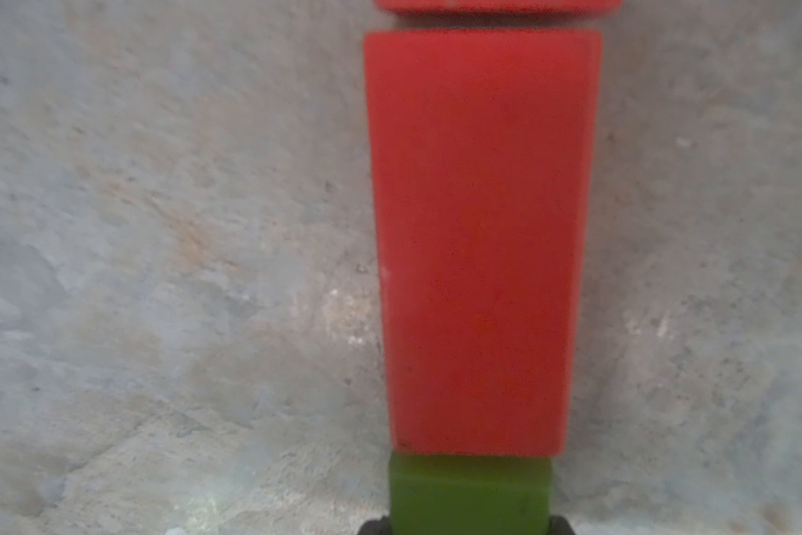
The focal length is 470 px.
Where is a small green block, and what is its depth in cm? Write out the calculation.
Position in the image: (466, 504)
Edge pixels: (391, 528), (546, 534)
Size in pixels = sqrt((546 - 391)^2 + (534 - 528)^2) = 155 px
Physical size: about 2.9 cm
Distance from the camera = focal length * physical size / size in pixels = 470 * 2.9 / 155 = 8.8 cm
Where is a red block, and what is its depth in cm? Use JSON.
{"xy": [485, 294], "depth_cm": 6.8}
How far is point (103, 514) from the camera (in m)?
0.116
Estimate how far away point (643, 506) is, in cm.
10.1
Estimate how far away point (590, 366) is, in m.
0.090
